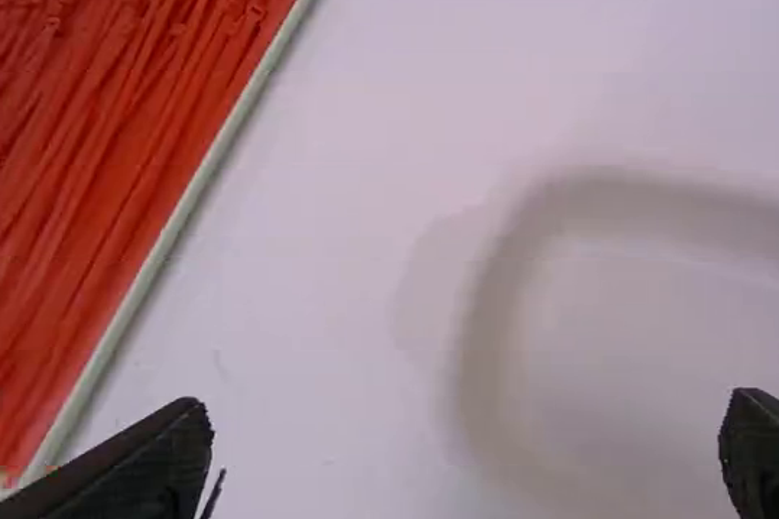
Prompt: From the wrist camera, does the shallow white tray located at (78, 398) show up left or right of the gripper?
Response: left

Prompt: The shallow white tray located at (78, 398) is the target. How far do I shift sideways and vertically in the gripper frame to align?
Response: left 17.9 cm / down 11.5 cm

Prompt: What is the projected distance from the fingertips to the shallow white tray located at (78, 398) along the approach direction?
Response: around 12.5 cm

